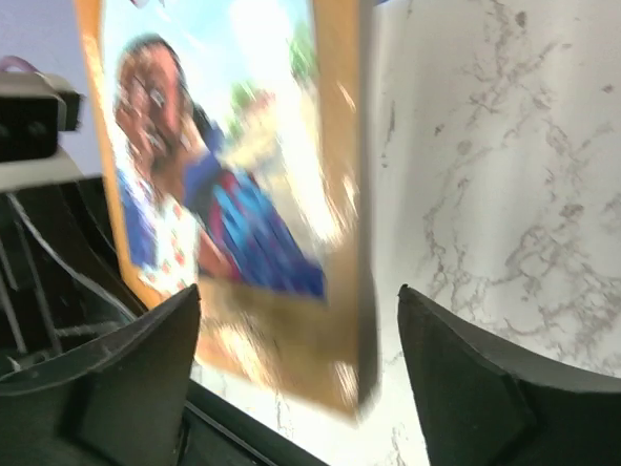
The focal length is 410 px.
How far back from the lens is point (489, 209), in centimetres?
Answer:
30 centimetres.
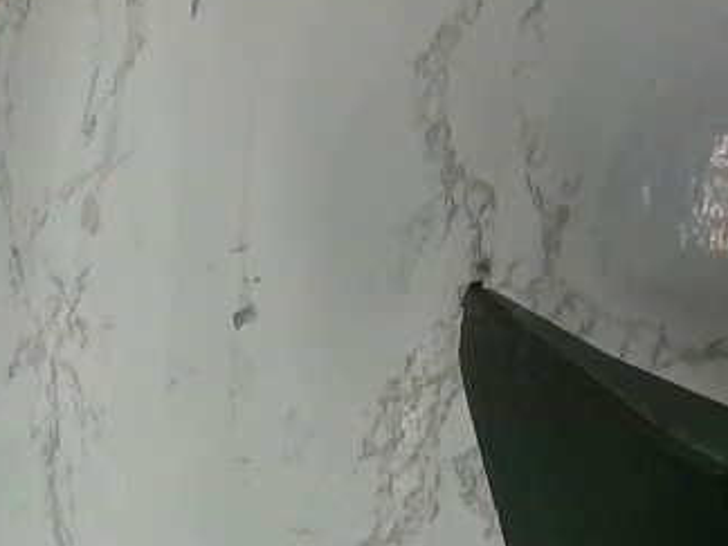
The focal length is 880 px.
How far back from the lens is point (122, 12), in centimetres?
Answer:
27 centimetres.
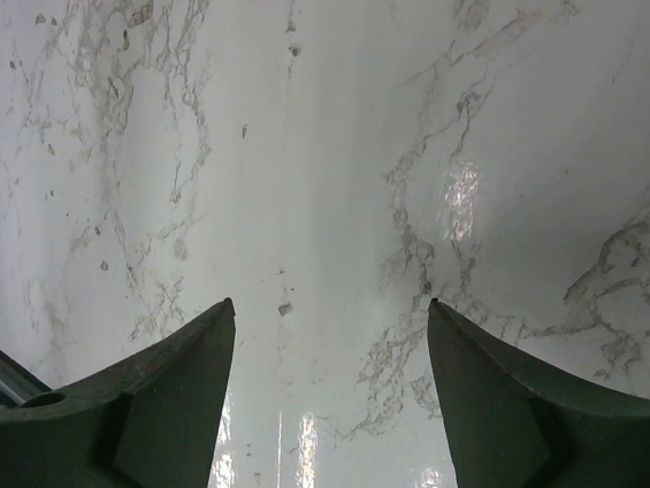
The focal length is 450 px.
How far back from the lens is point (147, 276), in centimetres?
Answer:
29 centimetres.
